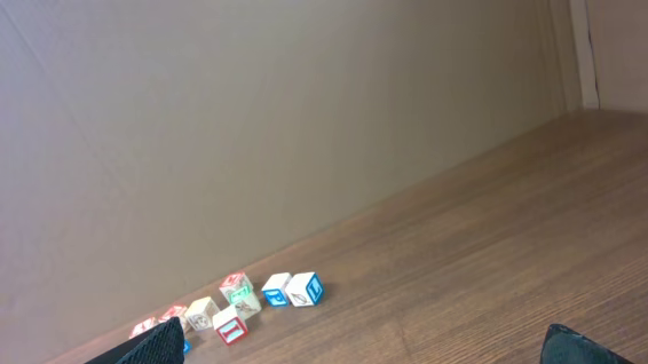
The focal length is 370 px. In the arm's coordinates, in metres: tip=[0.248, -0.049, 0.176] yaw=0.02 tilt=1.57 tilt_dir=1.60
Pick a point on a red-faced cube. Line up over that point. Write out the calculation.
Red-faced cube: at (230, 325)
Where the gripper would land: below the image
Offset right in the image: about -0.242 m
Offset up in the image: about 0.272 m
Image right, in the arm's axes = (cos(yaw), sin(yaw)) = (cos(0.02), sin(0.02)) = (1.000, 0.020)
Image up, in the arm's axes = (-sin(yaw), cos(yaw)) = (-0.020, 1.000)
Move = offset right * image right + offset up * image up = -0.242 * (1.000, 0.020) + 0.272 * (-0.020, 1.000) = (-0.247, 0.267) m
New position = tip + move = (0.248, -0.049) + (-0.247, 0.267) = (0.001, 0.218) m
Length of the move = sqrt((-0.247)^2 + 0.267^2) = 0.364 m
Lined up already (within 0.02 m)? 0.364 >= 0.02, so no
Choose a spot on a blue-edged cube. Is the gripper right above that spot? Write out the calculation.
Blue-edged cube: at (273, 290)
Where the gripper would land: below the image
Offset right in the image: about -0.193 m
Offset up in the image: about 0.312 m
Image right, in the arm's axes = (cos(yaw), sin(yaw)) = (cos(0.02), sin(0.02)) = (1.000, 0.020)
Image up, in the arm's axes = (-sin(yaw), cos(yaw)) = (-0.020, 1.000)
Move = offset right * image right + offset up * image up = -0.193 * (1.000, 0.020) + 0.312 * (-0.020, 1.000) = (-0.199, 0.308) m
New position = tip + move = (0.248, -0.049) + (-0.199, 0.308) = (0.049, 0.259) m
Length of the move = sqrt((-0.199)^2 + 0.308^2) = 0.367 m
Lined up (within 0.02 m)? 0.367 >= 0.02, so no
